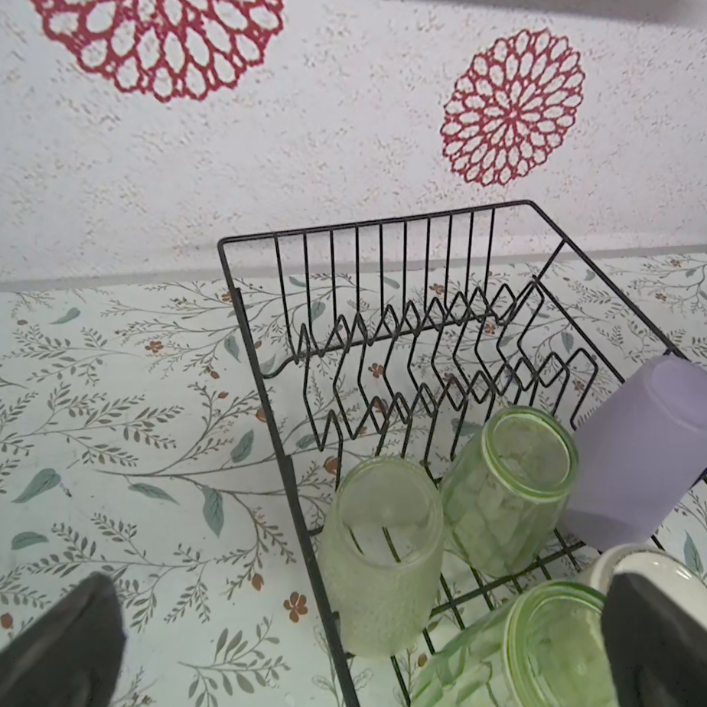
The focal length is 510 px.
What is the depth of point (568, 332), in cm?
59.0
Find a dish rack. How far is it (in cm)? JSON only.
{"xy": [410, 322], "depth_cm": 54.9}
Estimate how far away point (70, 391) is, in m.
0.443
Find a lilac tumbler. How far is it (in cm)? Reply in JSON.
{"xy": [650, 440], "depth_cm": 31.6}
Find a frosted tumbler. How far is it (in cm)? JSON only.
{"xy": [379, 542], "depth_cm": 25.4}
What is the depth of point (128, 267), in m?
0.568
